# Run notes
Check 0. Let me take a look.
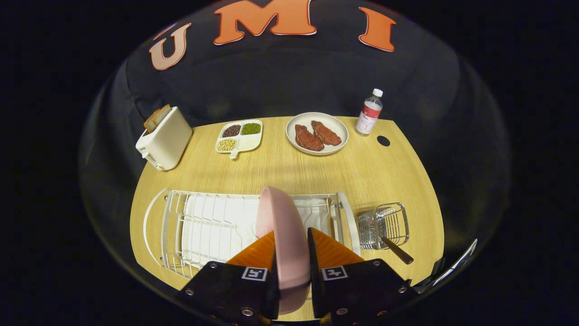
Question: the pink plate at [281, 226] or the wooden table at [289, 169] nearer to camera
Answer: pink plate

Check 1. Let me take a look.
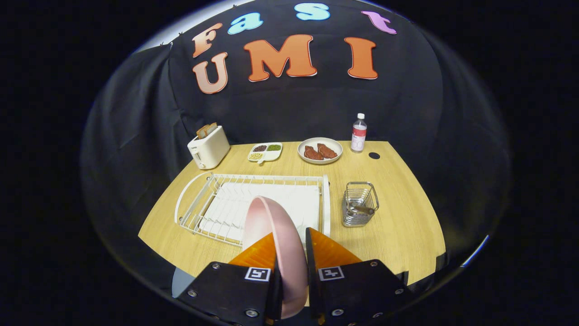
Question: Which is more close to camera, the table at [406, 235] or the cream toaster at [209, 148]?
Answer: table

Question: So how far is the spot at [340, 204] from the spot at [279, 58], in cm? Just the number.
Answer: 73.8

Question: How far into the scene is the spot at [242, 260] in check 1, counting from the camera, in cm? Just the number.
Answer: 8.1

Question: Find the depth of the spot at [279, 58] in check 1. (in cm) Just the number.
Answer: 49.8

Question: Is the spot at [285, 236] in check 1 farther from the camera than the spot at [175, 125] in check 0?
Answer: No.

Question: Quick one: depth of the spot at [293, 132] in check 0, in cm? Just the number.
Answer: 44.2

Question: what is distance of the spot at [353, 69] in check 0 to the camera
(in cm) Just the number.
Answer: 36.7

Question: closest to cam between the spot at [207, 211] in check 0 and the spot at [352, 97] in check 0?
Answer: spot at [207, 211] in check 0

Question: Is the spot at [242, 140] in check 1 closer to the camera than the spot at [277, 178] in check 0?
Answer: No.

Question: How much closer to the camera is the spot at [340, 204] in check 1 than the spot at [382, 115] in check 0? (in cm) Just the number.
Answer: 14.5

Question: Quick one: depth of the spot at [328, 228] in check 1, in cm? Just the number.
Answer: 22.7

